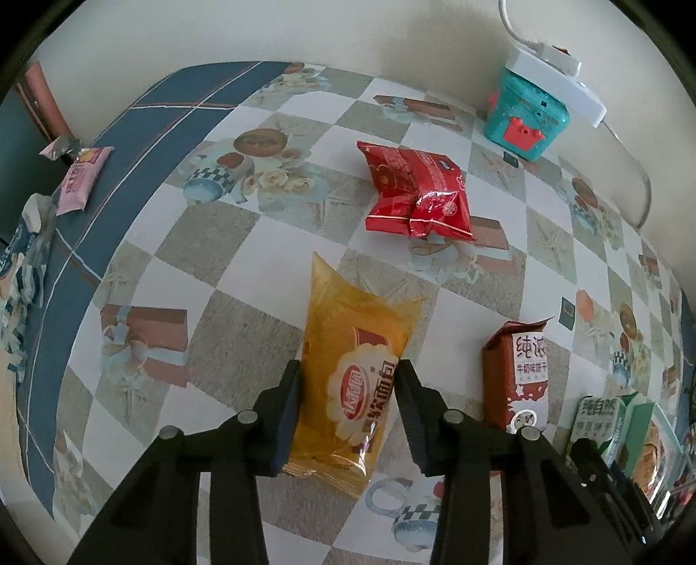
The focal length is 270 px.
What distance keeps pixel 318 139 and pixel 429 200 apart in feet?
0.414

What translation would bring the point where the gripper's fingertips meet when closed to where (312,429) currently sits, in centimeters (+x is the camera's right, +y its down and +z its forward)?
(-1.3, 1.5, -3.8)

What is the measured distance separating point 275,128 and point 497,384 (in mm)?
271

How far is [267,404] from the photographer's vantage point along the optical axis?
0.262ft

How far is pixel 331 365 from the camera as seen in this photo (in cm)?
9.7

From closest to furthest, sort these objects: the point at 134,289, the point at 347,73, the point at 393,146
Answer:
the point at 134,289, the point at 393,146, the point at 347,73

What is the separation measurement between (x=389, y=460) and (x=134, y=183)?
0.317 m

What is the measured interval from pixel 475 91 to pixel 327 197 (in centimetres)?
25.7

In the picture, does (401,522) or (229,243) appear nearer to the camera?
(401,522)

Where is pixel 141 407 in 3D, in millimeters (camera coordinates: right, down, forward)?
(-136, 72, 127)

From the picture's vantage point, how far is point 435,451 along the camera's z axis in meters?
0.062

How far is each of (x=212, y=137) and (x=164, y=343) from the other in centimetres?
19.8

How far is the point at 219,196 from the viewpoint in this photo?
0.179m

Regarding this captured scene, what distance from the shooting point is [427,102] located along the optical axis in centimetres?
24.1

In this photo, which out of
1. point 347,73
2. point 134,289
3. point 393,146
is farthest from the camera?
point 347,73

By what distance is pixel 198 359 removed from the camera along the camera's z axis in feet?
0.465

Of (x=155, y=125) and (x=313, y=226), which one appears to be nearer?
(x=313, y=226)

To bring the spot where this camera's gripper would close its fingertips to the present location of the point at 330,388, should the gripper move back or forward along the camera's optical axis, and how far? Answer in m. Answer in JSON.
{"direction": "back", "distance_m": 0.036}

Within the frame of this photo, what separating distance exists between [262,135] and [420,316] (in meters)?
0.208

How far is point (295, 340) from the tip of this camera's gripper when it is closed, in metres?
0.037

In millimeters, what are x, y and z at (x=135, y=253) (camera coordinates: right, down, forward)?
(-167, -36, 160)

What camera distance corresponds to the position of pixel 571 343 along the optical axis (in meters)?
0.158

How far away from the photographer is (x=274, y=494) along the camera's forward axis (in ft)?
0.392

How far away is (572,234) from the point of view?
0.195 metres

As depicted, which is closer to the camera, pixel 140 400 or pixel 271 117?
pixel 140 400

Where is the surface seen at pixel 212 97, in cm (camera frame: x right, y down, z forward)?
(-16.8, -25.3, 23.2)

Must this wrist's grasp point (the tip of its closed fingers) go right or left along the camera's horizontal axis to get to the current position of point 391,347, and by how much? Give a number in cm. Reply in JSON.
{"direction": "right", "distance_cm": 1.8}
